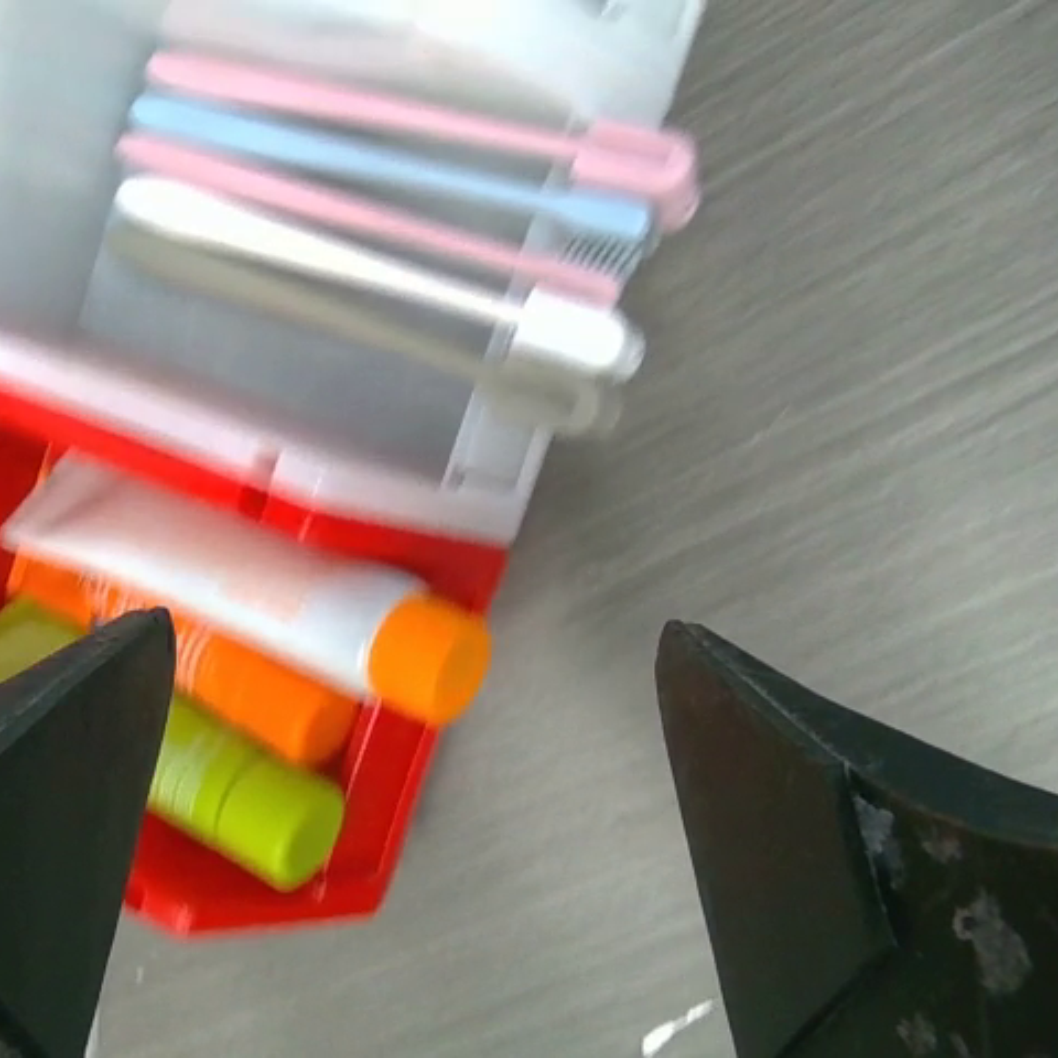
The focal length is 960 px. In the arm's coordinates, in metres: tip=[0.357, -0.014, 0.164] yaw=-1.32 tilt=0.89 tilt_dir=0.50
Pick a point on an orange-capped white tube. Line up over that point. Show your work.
Orange-capped white tube: at (340, 616)
Spot straight below the gripper: (554, 573)
Gap right in the image ≈ -0.041 m
Gap up in the image ≈ -0.006 m
Image right, in the arm's axes = (cos(yaw), sin(yaw)) = (cos(-1.32), sin(-1.32)) = (0.248, -0.969)
Image up, in the arm's axes = (-sin(yaw), cos(yaw)) = (0.969, 0.248)
Move = gap right × image right + gap up × image up = -0.041 × (0.248, -0.969) + (-0.006) × (0.969, 0.248) = (-0.016, 0.038) m
New position = tip + move = (0.357, -0.014) + (-0.016, 0.038) = (0.341, 0.024) m
Distance to move = √((-0.016)² + 0.038²) = 0.041 m
Already lined up (within 0.02 m)? 0.041 ≥ 0.02, so no
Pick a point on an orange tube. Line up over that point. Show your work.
Orange tube: at (267, 699)
Spot straight below the gripper: (554, 573)
Gap right in the image ≈ -0.069 m
Gap up in the image ≈ -0.033 m
Image right, in the arm's axes = (cos(yaw), sin(yaw)) = (cos(-1.32), sin(-1.32)) = (0.248, -0.969)
Image up, in the arm's axes = (-sin(yaw), cos(yaw)) = (0.969, 0.248)
Move = gap right × image right + gap up × image up = -0.069 × (0.248, -0.969) + (-0.033) × (0.969, 0.248) = (-0.049, 0.059) m
New position = tip + move = (0.357, -0.014) + (-0.049, 0.059) = (0.308, 0.045) m
Distance to move = √((-0.049)² + 0.059²) = 0.077 m
Already lined up (within 0.02 m)? 0.077 ≥ 0.02, so no
